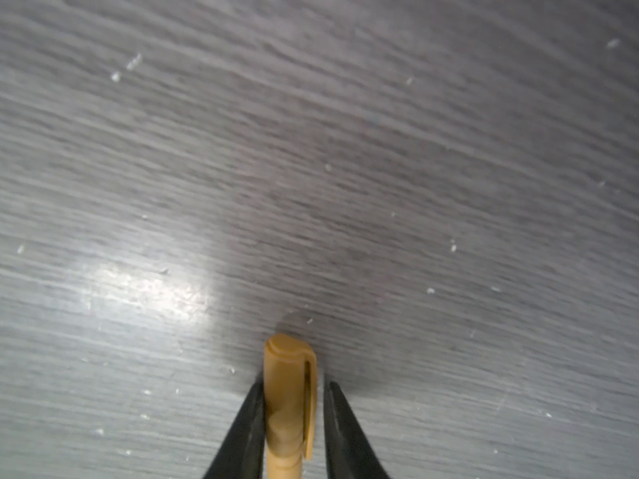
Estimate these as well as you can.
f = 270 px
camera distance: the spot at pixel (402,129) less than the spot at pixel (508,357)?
Yep.

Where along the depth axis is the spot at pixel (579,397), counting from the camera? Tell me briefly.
0.112 m from the camera.

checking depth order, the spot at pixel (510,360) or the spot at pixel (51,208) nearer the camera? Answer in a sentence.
The spot at pixel (51,208) is closer to the camera.

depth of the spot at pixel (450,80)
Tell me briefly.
0.070 m or so.

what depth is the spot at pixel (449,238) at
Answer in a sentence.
It's 0.084 m away.

